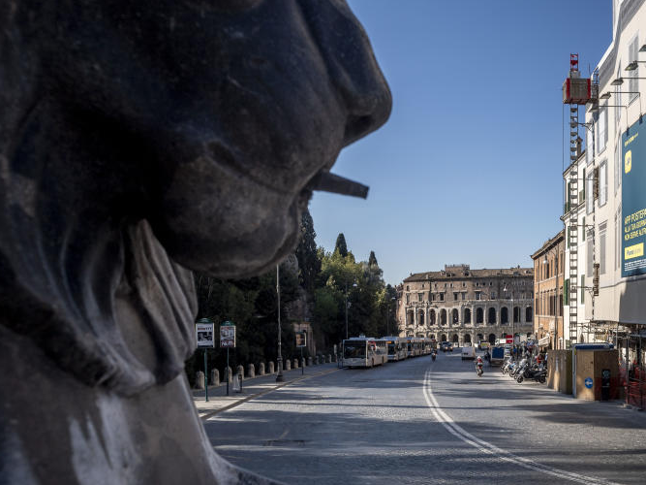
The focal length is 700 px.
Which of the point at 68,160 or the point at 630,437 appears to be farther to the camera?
the point at 630,437

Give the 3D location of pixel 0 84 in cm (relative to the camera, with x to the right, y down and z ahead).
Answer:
(-45, -22, 101)

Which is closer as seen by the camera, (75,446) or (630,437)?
(75,446)

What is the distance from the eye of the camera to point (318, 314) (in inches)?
2593

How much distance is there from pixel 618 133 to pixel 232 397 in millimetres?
18224

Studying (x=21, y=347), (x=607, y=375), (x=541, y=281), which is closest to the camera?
(x=21, y=347)

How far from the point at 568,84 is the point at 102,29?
132 feet

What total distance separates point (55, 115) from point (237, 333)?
35.7 meters

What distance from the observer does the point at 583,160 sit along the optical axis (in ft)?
127

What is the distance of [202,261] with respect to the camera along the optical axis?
127 centimetres

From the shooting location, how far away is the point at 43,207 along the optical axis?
109 cm

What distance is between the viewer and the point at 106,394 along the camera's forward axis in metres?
1.19

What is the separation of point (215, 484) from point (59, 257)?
78cm

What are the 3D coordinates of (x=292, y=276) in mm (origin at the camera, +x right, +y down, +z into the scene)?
(-2017, 2265, 46837)

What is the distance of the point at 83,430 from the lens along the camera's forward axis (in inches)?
43.5

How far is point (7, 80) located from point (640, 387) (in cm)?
2374

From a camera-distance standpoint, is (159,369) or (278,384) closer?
(159,369)

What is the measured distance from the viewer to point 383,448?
45.1 feet

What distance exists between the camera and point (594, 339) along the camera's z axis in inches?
1398

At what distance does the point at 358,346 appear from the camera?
46881 mm

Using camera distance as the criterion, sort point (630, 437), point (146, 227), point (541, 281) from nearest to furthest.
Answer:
point (146, 227)
point (630, 437)
point (541, 281)

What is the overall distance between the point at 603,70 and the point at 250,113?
33.1 meters

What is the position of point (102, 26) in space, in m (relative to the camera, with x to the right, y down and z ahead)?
(-0.34, -0.33, 1.11)
